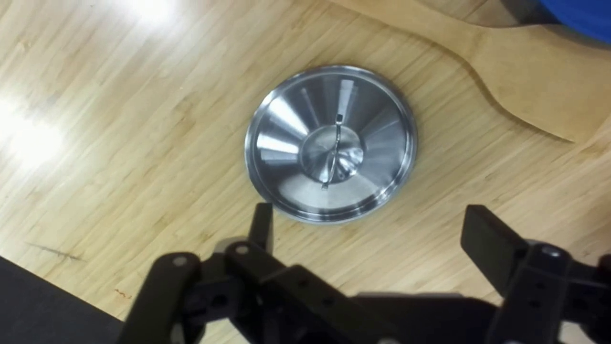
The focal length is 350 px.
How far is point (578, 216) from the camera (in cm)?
29.6
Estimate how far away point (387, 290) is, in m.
0.325
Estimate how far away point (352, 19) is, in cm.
20.6
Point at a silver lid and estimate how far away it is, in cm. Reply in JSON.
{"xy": [305, 190], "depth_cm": 25.7}
